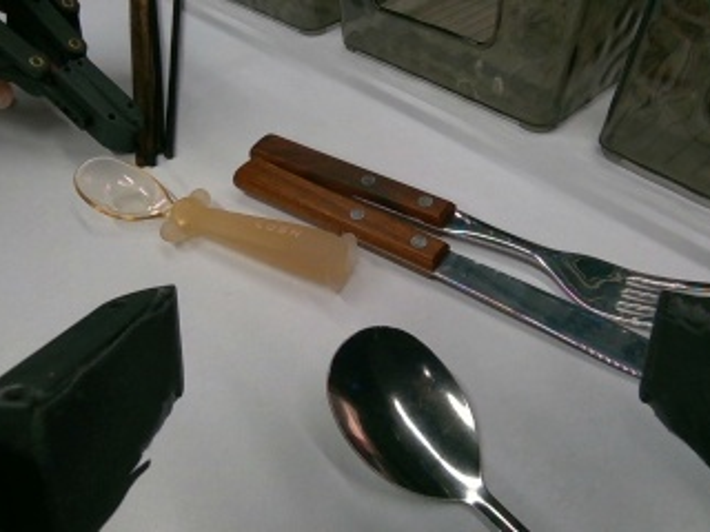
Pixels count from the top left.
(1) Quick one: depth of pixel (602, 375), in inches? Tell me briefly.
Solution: The distance from the camera to pixel (602, 375) is 5.6 inches.
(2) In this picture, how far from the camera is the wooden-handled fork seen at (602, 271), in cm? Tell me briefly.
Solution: In this image, the depth of the wooden-handled fork seen at (602, 271) is roughly 16.4 centimeters.
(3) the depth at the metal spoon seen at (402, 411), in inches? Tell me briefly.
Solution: The metal spoon seen at (402, 411) is at a depth of 5.0 inches.
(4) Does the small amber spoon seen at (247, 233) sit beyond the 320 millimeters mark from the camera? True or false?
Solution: false
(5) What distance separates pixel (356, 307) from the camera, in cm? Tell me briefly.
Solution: From where the picture was taken, pixel (356, 307) is about 16.8 centimeters away.
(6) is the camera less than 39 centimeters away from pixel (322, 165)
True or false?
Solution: true
